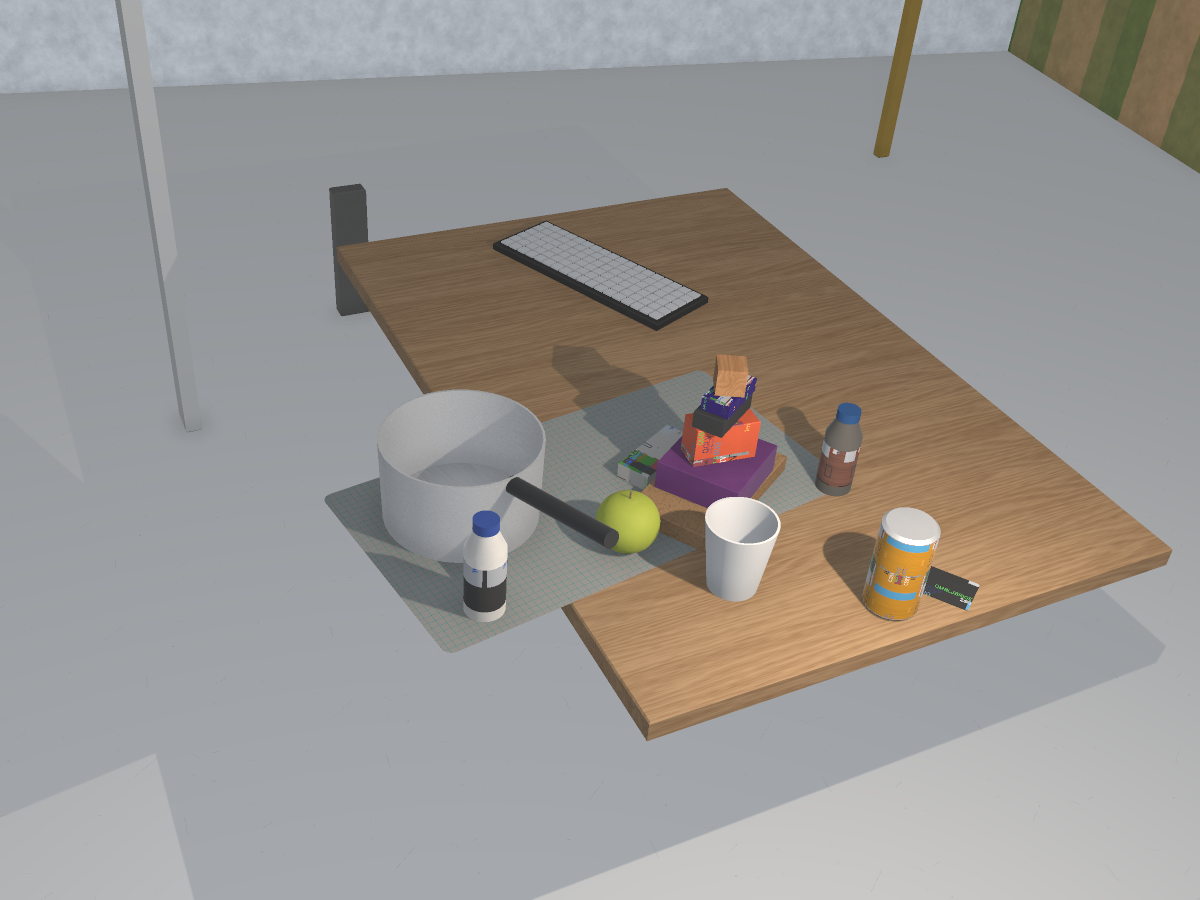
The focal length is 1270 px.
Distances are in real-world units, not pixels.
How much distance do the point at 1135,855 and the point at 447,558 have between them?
137.3 cm

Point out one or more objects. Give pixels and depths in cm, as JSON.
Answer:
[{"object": "bottle", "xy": [485, 569], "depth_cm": 138.0}, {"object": "can", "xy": [901, 563], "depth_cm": 142.1}]

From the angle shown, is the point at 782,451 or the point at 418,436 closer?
the point at 418,436

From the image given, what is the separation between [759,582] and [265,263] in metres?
2.453

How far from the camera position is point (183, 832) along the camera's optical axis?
2046mm

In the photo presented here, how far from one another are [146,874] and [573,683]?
795mm

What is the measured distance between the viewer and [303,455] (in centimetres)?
286.5

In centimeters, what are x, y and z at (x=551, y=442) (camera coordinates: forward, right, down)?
(171.1, -6.5, -1.0)

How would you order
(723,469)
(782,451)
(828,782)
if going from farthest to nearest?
(828,782), (782,451), (723,469)

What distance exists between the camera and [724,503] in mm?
1480

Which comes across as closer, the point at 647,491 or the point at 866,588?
the point at 866,588

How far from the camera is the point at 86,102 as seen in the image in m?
4.379

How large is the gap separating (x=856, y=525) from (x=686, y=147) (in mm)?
3037

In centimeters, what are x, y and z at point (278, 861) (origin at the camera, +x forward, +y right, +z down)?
(201.5, -51.0, 65.3)

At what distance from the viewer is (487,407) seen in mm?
1601

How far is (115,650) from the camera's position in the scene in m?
2.352

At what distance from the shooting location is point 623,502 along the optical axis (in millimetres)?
1504

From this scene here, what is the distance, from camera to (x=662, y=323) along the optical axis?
196.4cm
